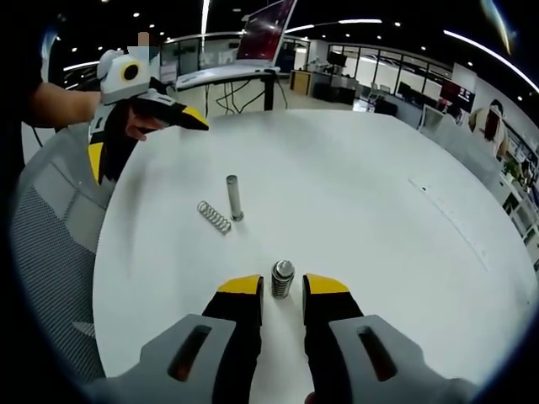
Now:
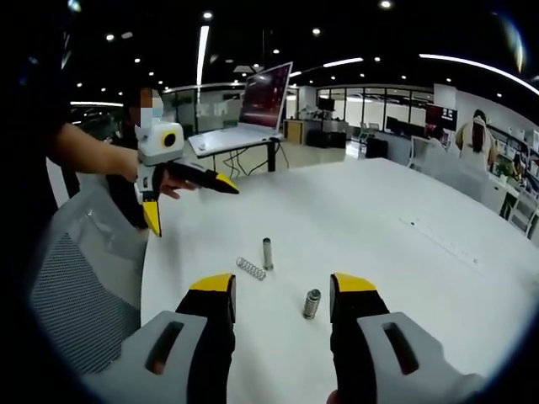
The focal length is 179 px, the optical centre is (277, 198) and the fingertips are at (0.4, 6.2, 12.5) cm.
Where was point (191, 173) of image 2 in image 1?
[157, 109]
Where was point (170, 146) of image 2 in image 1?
[131, 80]
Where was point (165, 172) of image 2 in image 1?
[130, 110]
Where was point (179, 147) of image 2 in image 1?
[144, 80]
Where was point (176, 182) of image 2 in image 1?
[144, 121]
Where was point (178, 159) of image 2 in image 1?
[142, 94]
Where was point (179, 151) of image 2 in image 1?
[144, 84]
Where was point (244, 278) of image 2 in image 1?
[204, 228]
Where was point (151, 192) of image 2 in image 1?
[101, 132]
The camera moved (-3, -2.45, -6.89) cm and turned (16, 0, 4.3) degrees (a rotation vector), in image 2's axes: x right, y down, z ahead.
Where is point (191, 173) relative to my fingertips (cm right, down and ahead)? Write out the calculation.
In image 1: (157, 109)
Lens distortion: too large to triangulate
Depth by eye ~ 27.9 cm
Right of the camera ~ -14.6 cm
Down from the camera ~ -4.2 cm
From the fingertips = (right, down, depth) - fingertips = (-14.6, -4.2, 27.9) - (0.4, 6.2, 12.5) = (-15.0, -10.4, 15.4) cm
Between the fingers? no
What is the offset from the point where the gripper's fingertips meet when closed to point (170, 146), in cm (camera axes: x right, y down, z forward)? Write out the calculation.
In image 1: (131, 80)
Lens distortion: too large to triangulate
Depth by eye ~ 23.0 cm
Right of the camera ~ -16.3 cm
Down from the camera ~ -7.9 cm
From the fingertips = (right, down, depth) - fingertips = (-16.3, -7.9, 23.0) - (0.4, 6.2, 12.5) = (-16.7, -14.1, 10.5) cm
Between the fingers? no
